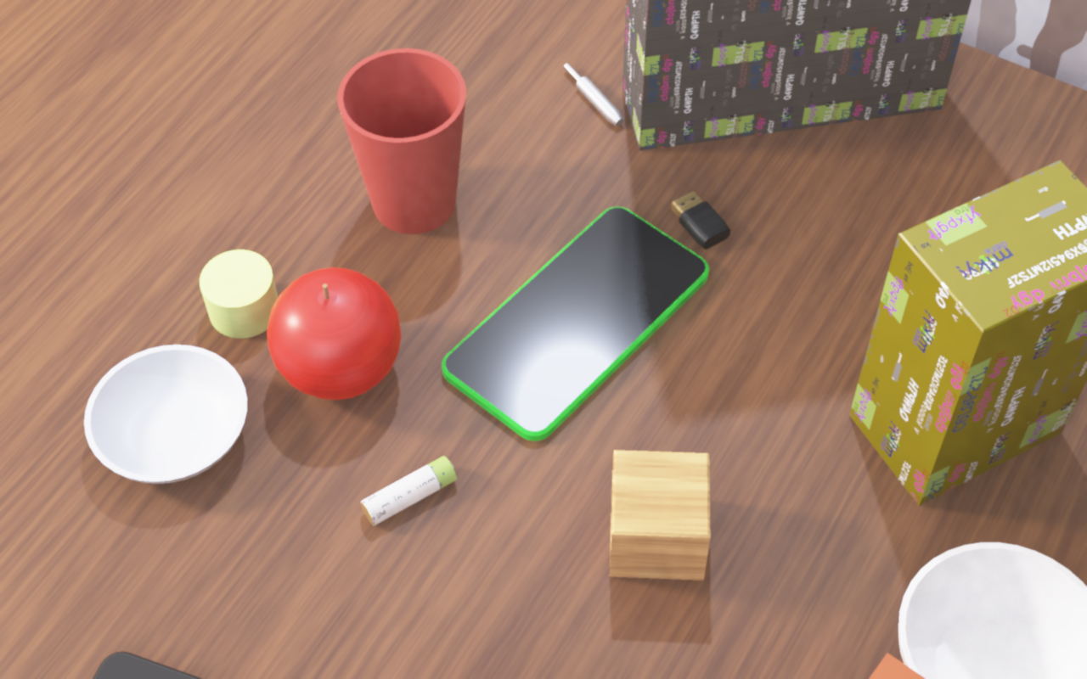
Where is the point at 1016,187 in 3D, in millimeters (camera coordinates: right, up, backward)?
(222, 71, -758)

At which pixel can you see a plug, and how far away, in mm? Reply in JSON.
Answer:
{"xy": [596, 97], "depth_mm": 997}

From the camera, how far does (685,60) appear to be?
92.5 cm

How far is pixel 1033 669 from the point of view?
2.570ft

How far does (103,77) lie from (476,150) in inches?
9.70

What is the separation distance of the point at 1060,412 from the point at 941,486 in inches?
2.90

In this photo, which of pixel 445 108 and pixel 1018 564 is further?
pixel 445 108

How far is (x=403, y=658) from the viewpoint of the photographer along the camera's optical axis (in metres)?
0.794

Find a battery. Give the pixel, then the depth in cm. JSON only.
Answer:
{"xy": [408, 491], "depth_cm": 83.3}

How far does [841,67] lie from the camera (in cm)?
95.2

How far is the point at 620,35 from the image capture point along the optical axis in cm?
104.0

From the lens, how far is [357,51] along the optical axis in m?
1.034

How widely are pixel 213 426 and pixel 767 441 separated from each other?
297 millimetres

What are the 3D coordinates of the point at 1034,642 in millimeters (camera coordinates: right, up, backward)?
(240, -148, -790)

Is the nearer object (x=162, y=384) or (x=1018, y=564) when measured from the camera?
(x=1018, y=564)

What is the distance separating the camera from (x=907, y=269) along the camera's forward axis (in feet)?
2.460

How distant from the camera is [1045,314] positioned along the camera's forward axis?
0.731 m

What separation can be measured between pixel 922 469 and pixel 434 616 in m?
0.257

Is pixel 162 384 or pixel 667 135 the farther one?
pixel 667 135
